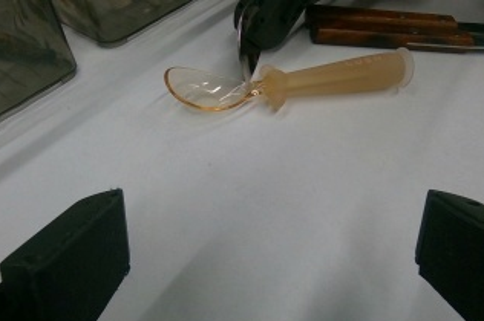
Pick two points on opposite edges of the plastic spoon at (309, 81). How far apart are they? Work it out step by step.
True span ≈ 12.8 cm
Opposite edges: (172, 93), (413, 72)
Span in the image = √((413 − 172)² + (93 − 72)²) = 242 px
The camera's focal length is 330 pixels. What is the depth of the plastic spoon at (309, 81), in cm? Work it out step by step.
Depth = focal length × true span ÷ span in the image = 330 × 12.8 ÷ 242 = 17.5 cm
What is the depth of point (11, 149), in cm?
15.1
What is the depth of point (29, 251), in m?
0.062
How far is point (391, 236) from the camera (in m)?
0.133
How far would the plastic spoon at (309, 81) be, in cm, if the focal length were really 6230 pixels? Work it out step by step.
Depth = focal length × true span ÷ span in the image = 6230 × 12.8 ÷ 242 = 329.5 cm
